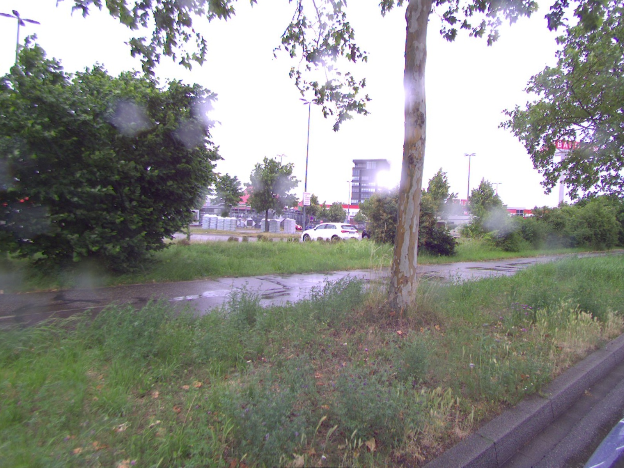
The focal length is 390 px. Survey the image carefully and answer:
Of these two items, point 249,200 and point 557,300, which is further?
point 249,200

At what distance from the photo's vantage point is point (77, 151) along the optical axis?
27.7ft

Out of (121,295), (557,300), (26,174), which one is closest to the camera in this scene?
(557,300)

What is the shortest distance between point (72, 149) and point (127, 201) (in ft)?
4.93

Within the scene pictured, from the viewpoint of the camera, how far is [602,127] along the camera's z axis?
13849 millimetres

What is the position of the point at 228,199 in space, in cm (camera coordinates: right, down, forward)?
(-1220, -485, 5721)

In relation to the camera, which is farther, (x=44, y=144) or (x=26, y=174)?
(x=26, y=174)

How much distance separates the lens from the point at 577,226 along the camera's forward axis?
2987 cm

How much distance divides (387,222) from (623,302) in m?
11.7

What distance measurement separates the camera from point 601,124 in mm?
13787

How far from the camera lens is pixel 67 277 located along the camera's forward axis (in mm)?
8290

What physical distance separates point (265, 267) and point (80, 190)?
5.27m

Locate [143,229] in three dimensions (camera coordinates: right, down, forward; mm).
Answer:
(-3821, -105, 8882)

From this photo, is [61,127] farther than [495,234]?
No

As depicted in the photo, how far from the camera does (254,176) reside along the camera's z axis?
123ft

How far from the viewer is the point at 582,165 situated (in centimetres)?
1713

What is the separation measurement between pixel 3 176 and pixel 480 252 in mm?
18898

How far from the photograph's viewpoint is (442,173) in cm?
3228

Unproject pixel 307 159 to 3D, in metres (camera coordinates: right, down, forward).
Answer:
(-0.41, -6.82, 36.75)

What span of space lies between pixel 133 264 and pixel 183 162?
3.03 metres

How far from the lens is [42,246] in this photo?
28.4 feet

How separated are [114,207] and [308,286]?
15.9 feet

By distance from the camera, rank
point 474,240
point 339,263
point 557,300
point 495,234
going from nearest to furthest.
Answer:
point 557,300
point 339,263
point 474,240
point 495,234
